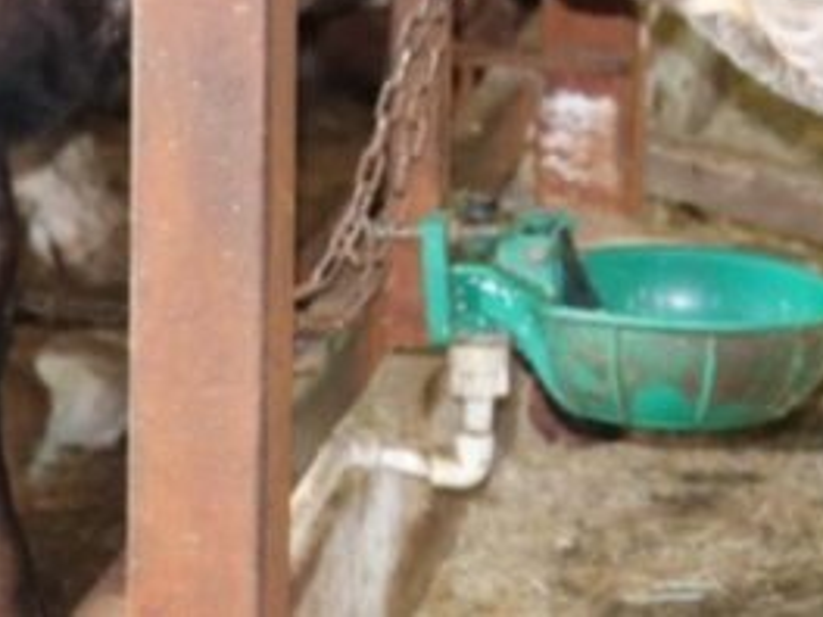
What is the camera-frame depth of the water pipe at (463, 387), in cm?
475.4
